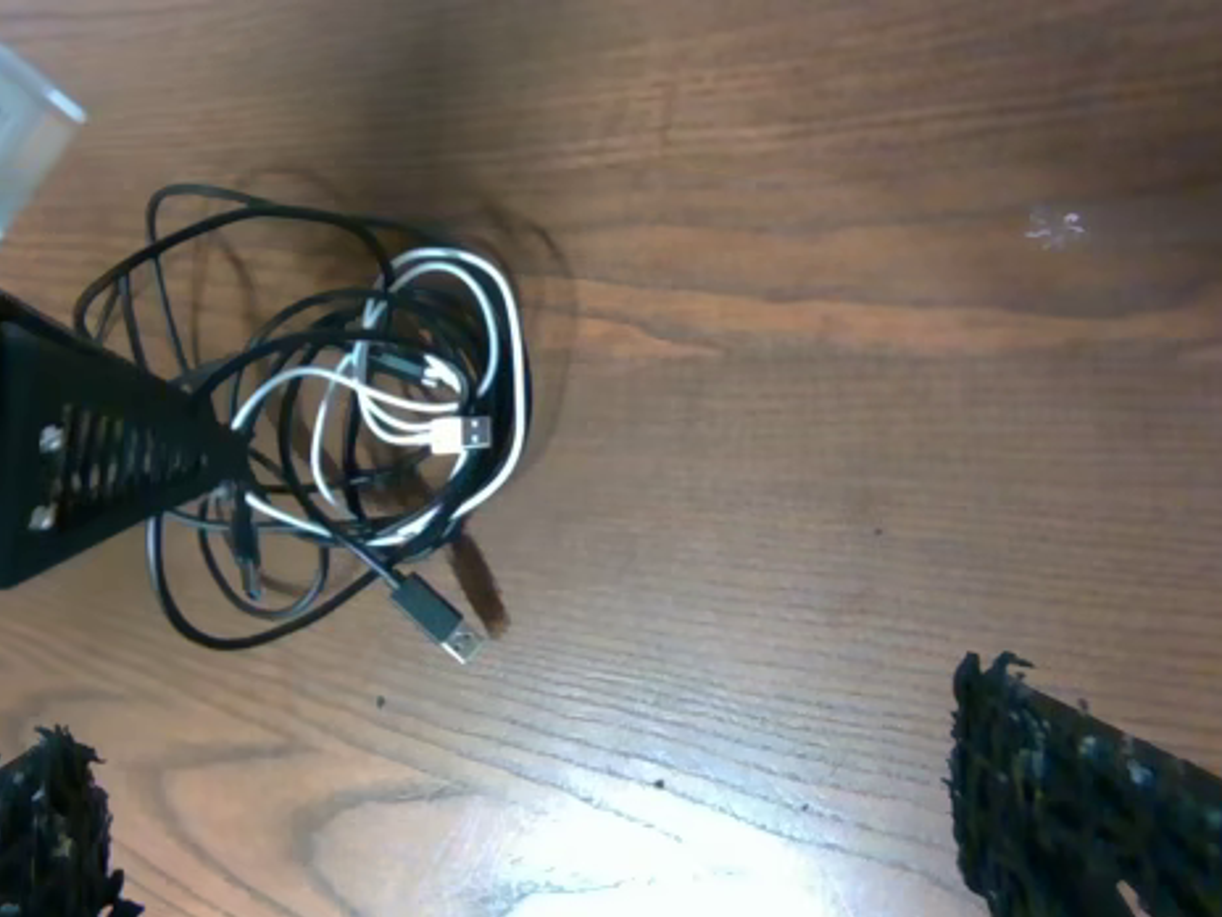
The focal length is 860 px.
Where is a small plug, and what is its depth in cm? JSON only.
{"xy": [430, 610], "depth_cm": 33.9}
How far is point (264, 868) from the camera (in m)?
0.39
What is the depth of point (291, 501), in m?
0.40
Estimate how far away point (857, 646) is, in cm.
28.7
